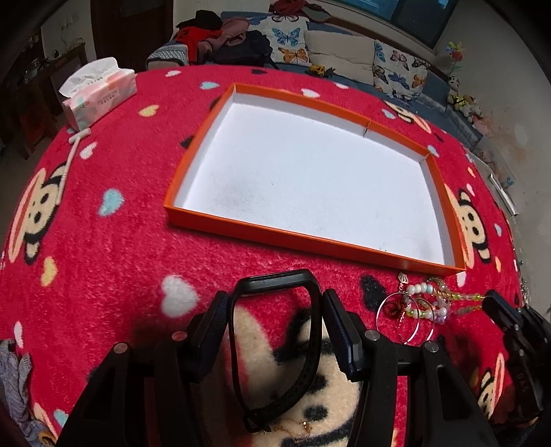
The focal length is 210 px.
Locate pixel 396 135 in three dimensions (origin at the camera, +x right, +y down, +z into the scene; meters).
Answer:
(0.172, -0.148, 0.240)

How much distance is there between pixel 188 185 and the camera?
170 mm

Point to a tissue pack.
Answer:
(99, 93)

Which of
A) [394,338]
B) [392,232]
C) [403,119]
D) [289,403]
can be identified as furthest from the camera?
[403,119]

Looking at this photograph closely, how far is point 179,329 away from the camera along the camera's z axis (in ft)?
0.426

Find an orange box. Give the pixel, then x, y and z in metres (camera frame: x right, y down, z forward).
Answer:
(310, 242), at (0.024, 0.003, 0.150)

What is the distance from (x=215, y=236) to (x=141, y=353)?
0.111 m

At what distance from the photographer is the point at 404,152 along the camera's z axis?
260 millimetres

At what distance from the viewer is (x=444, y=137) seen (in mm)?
362

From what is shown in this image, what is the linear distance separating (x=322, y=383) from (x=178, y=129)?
294 millimetres

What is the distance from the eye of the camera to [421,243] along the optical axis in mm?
202

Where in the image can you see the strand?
(461,296)

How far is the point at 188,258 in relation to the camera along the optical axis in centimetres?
15.2

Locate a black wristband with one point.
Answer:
[310, 330]

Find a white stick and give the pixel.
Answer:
(72,151)

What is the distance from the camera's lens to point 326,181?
0.674 feet

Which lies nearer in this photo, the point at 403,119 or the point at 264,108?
the point at 264,108

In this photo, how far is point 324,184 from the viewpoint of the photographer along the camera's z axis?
0.203 metres

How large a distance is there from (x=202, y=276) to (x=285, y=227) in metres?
0.078

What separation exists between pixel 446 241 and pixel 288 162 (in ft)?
0.720

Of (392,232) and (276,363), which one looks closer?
(276,363)

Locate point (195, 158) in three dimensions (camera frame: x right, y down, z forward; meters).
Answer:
(-0.072, -0.072, 0.171)

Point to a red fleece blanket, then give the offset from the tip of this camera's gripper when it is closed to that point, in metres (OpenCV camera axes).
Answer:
(120, 261), offset (-0.128, -0.016, 0.009)
